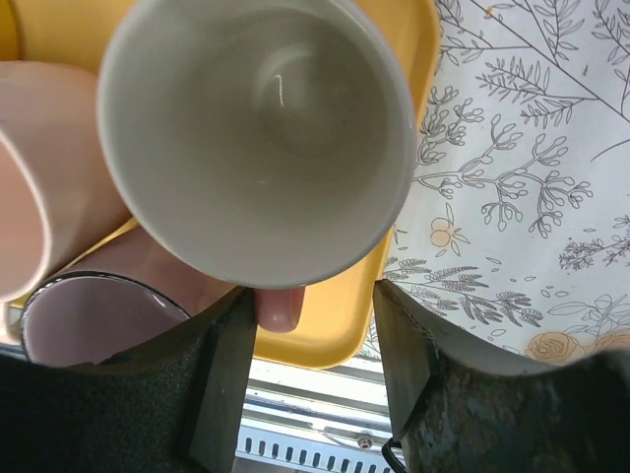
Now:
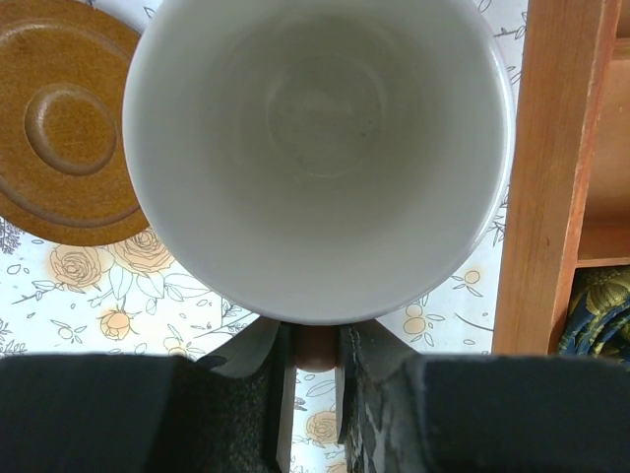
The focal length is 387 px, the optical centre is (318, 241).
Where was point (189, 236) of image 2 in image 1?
moved
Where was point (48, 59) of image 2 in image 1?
out of view
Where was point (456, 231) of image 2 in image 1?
moved
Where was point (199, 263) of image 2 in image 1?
moved
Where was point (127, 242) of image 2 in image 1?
out of view
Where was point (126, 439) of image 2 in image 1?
on the gripper
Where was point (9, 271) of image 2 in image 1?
out of view
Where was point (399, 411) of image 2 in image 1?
on the gripper
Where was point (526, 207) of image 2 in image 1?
out of view
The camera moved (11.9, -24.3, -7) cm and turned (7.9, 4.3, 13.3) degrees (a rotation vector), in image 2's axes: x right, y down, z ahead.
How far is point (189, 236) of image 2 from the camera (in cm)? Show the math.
In image 1: it moved, so can't triangulate
Estimated depth ≈ 8.8 cm
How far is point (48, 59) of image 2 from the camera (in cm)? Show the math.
In image 1: out of view, so can't triangulate
Estimated depth ≈ 16.4 cm
